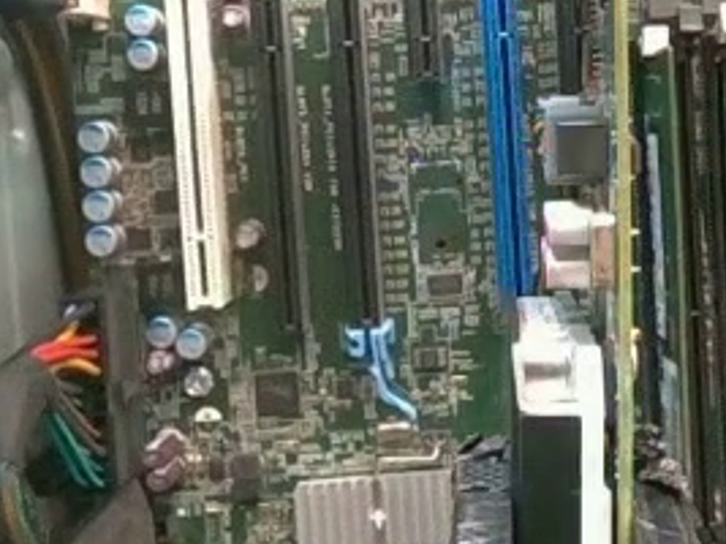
Give the depth of the spot at pixel (156, 289) relative to the camera. [centimeters] Answer in a sentence.
Answer: It's 29.8cm away.
From the camera's viewpoint, is the spot at pixel (20, 510) closer in than the spot at pixel (270, 224)?
Answer: Yes
Let me know the depth of the spot at pixel (262, 142). [centimeters] Tell me briefly.
Answer: Approximately 29.4cm.
So how far away from us is the spot at pixel (659, 406) in this picture? [centimeters] Tell me briefly.
Answer: Around 28.9cm.
